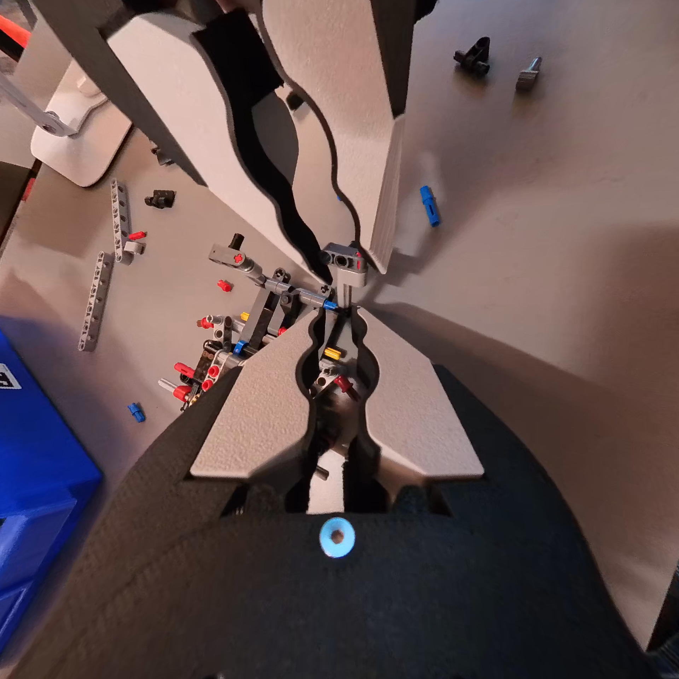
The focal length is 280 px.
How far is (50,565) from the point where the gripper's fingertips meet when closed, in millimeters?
286

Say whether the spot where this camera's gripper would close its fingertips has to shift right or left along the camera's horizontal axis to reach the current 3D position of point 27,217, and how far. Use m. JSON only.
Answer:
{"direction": "left", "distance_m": 0.347}

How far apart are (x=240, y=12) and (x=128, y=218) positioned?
231mm

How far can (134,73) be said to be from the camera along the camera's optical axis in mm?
80

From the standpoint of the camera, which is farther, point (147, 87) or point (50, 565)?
point (50, 565)

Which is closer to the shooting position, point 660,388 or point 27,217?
point 660,388

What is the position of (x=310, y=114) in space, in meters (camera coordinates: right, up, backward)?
(-0.021, 0.161, -0.204)

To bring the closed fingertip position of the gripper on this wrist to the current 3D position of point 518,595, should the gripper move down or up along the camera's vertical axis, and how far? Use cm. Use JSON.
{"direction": "down", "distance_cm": 5.4}

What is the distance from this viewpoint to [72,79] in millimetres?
321

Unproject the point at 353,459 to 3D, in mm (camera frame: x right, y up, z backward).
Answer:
(7, -65, -154)

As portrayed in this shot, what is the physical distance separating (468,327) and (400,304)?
3.7 centimetres

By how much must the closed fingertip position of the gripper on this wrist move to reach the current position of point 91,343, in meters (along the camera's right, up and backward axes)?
(-0.209, -0.019, -0.088)

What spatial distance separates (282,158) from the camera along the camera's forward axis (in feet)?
0.404

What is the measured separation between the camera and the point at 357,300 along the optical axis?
16.9 cm

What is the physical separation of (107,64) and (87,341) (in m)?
0.227

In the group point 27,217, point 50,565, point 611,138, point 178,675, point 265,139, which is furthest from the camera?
point 27,217

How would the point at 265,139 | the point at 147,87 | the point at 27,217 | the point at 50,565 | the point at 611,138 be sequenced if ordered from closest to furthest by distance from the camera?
the point at 147,87, the point at 265,139, the point at 611,138, the point at 50,565, the point at 27,217

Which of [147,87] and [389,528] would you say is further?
[147,87]

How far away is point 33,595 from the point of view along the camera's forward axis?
8.17 inches

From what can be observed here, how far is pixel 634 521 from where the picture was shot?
114 mm

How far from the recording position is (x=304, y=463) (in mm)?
73

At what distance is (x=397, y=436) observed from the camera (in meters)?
0.071

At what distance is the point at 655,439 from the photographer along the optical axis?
4.55 inches

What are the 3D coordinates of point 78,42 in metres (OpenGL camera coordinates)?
(-0.071, 0.080, -0.077)

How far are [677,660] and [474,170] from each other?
290 millimetres

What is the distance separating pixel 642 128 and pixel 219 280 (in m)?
0.248

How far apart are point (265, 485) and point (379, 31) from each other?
10.4 cm
